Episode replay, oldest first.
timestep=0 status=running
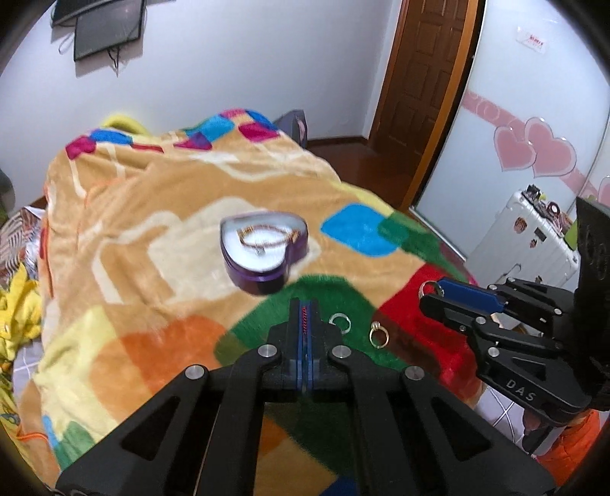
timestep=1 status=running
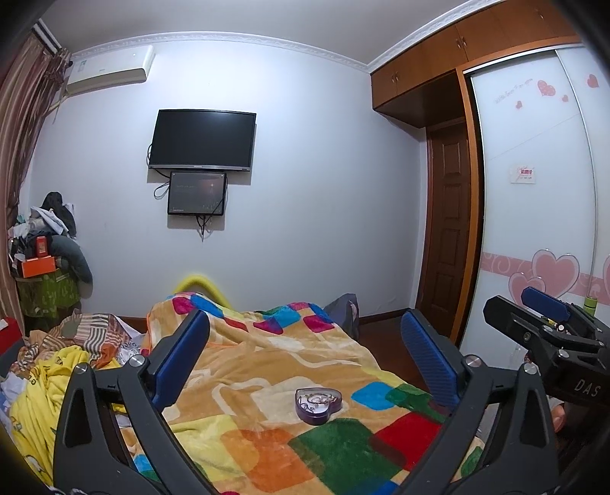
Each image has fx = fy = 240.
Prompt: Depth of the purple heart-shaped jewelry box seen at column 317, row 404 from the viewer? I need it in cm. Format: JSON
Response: {"answer_cm": 39.6}

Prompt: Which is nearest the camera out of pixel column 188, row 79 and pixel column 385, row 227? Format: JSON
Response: {"answer": "pixel column 188, row 79"}

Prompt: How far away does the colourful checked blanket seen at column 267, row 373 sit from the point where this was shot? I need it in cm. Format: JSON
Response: {"answer_cm": 50.8}

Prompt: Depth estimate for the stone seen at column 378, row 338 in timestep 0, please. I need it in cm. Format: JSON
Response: {"answer_cm": 20.3}

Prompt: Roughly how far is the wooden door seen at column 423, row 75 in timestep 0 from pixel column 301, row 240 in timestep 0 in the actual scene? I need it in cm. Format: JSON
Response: {"answer_cm": 192.0}

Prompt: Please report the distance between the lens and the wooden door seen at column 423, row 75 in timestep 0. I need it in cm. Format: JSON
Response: {"answer_cm": 129.9}

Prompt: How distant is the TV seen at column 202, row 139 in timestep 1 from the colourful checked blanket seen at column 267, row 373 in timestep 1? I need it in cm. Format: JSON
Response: {"answer_cm": 147.5}

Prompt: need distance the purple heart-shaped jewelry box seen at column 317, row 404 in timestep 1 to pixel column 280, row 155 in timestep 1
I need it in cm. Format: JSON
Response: {"answer_cm": 160.9}

